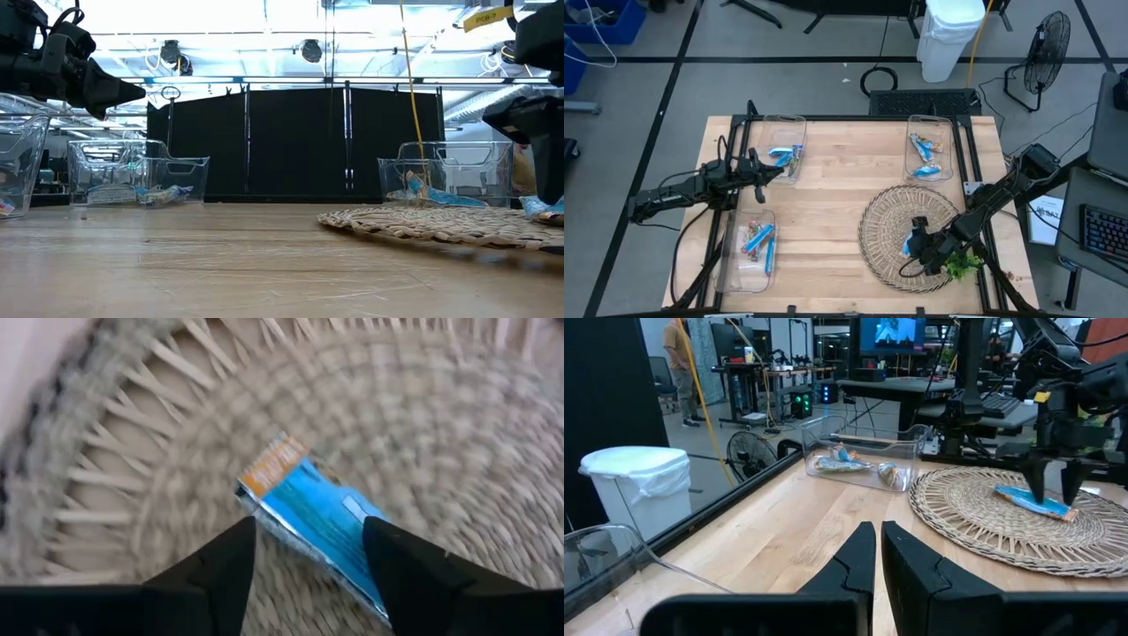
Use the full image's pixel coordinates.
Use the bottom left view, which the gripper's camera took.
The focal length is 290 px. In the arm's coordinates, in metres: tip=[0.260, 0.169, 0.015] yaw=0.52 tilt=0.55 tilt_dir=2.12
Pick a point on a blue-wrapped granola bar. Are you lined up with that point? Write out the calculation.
Blue-wrapped granola bar: pixel (321, 526)
Spot straight below the gripper: (311, 527)
Gap right in the image ≈ 0.005 m
Gap up in the image ≈ 0.001 m
Image right, in the arm's axes = (cos(yaw), sin(yaw)) = (cos(0.52), sin(0.52)) = (0.868, 0.497)
Image up, in the arm's axes = (-sin(yaw), cos(yaw)) = (-0.497, 0.868)
Move = gap right × image right + gap up × image up = 0.005 × (0.868, 0.497) + 0.001 × (-0.497, 0.868) = (0.004, 0.003) m
New position = tip + move = (0.260, 0.169) + (0.004, 0.003) = (0.264, 0.172) m
Distance to move = √(0.004² + 0.003²) = 0.005 m
Lined up (within 0.02 m)? 0.005 < 0.02, so yes
